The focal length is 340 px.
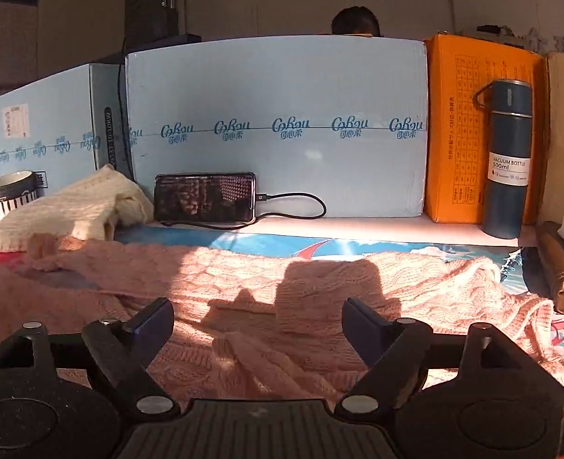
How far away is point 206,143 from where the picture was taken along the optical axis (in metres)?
0.499

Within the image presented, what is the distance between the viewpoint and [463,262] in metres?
0.293

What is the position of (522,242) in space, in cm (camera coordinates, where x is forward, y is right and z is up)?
(40.7, 33.9, -2.1)

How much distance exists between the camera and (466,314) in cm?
24.4

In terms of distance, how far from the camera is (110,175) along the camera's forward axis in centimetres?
50.9

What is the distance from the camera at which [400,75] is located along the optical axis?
0.454 meters

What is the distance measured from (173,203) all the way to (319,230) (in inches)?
8.71

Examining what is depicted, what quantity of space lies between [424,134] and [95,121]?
1.731 ft

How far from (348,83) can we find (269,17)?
397.8 cm

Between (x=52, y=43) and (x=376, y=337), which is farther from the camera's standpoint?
(x=52, y=43)

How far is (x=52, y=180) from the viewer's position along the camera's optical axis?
22.79 inches

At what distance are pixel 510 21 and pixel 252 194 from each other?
4.306 metres

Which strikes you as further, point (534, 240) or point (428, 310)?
point (534, 240)

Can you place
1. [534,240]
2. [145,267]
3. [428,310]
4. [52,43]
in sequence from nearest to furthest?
[428,310], [145,267], [534,240], [52,43]

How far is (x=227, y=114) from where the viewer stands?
1.590ft

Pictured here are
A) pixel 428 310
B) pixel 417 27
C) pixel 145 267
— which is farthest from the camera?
pixel 417 27

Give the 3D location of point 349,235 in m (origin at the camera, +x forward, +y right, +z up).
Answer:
(0.453, 0.089, -0.008)

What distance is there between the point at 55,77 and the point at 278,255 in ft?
1.692

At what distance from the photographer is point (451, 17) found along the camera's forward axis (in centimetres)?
313.7

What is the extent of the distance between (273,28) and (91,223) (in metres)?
4.091

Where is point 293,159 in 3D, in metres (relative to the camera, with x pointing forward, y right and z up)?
(0.500, 0.018, 0.101)

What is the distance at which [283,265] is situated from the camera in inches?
13.20

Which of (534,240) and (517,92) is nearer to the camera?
(517,92)
